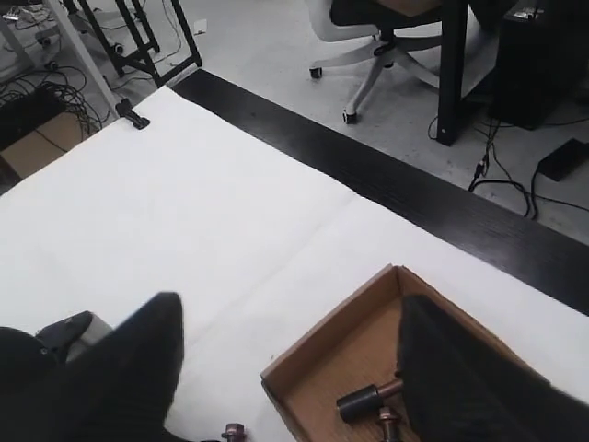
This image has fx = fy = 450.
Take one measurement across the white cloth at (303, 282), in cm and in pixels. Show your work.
Actual span ≈ 27.3 cm
Edges: (228, 421), (352, 193)
Apparent span = sqrt((352 - 228)^2 + (421 - 193)^2) = 260 px
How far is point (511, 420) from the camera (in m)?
0.067
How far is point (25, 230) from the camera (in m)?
0.596
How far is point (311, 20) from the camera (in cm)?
157.5
